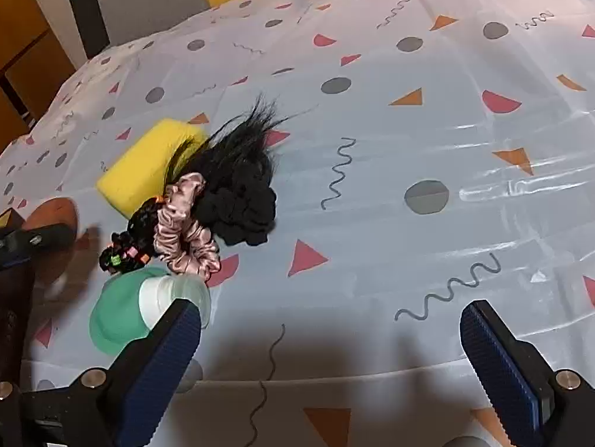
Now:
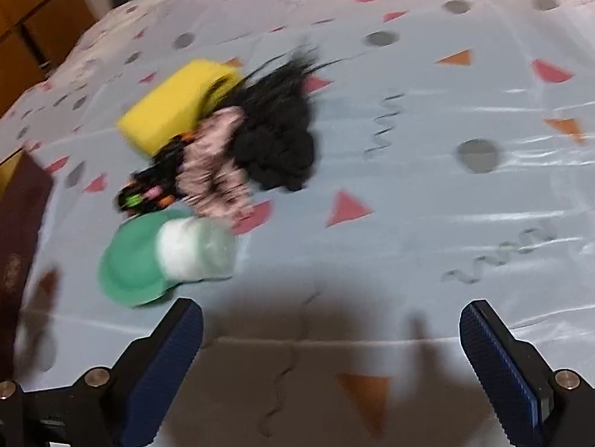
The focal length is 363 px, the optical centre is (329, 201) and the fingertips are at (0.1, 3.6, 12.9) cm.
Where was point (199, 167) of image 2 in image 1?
[169, 230]
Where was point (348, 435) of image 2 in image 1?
out of view
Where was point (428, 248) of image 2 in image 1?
[381, 289]
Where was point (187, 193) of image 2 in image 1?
[162, 252]
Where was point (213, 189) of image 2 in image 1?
[185, 247]
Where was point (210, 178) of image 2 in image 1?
[180, 239]
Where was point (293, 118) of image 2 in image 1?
[250, 180]
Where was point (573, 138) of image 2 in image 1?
[522, 168]
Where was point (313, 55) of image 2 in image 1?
[271, 111]
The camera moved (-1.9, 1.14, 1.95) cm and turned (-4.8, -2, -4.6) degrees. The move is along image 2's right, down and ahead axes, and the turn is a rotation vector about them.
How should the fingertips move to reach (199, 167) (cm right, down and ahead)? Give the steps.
Match in image 1: (169, 230)
Lens distortion: too large to triangulate
Estimated depth ~ 19.7 cm
Right of the camera ~ -7.4 cm
Down from the camera ~ -1.9 cm
Offset = (right, down, depth) - fingertips = (-7.4, -1.9, 19.7) - (0.1, 3.6, 12.9) = (-7.5, -5.5, 6.8) cm
Between the fingers? no
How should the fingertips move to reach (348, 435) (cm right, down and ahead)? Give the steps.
Match in image 1: out of view, so can't triangulate
Estimated depth ~ 13.7 cm
Right of the camera ~ 0.8 cm
Down from the camera ~ 10.4 cm
Offset = (right, down, depth) - fingertips = (0.8, 10.4, 13.7) - (0.1, 3.6, 12.9) = (0.7, 6.8, 0.8) cm
Between the fingers? no
